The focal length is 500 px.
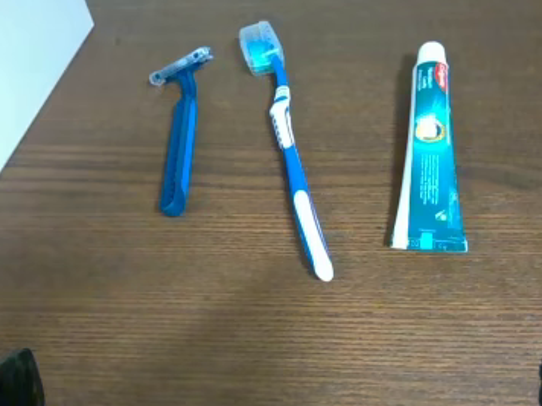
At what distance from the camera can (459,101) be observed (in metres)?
0.307

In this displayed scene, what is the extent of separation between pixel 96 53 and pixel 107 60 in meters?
0.012

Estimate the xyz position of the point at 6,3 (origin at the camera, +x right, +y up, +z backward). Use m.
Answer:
(-0.147, 0.111, -0.273)

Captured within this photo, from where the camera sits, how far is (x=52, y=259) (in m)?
0.253

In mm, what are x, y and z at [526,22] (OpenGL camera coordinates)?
(186, 132, -354)

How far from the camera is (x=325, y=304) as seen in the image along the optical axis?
230mm

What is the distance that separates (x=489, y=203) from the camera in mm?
259

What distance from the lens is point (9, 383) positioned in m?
0.086

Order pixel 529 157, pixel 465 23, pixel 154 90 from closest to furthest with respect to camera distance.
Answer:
pixel 529 157 → pixel 154 90 → pixel 465 23

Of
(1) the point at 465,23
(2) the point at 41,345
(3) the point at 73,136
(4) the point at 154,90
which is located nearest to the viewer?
(2) the point at 41,345

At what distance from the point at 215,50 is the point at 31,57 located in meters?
0.119

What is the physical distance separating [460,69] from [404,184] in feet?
0.384

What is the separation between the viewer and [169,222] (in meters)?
0.262

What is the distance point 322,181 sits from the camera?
10.77 inches

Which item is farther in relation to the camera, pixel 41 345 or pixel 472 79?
pixel 472 79

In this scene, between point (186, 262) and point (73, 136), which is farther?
point (73, 136)

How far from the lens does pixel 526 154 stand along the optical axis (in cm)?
27.8

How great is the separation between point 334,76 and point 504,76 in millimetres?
111

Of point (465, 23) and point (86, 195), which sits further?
point (465, 23)

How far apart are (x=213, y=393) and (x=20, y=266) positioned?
4.76 inches

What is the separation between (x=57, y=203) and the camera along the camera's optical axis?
0.274 m

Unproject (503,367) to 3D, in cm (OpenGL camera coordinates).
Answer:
(9.9, -7.0, -20.8)

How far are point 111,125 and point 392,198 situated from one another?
176 millimetres
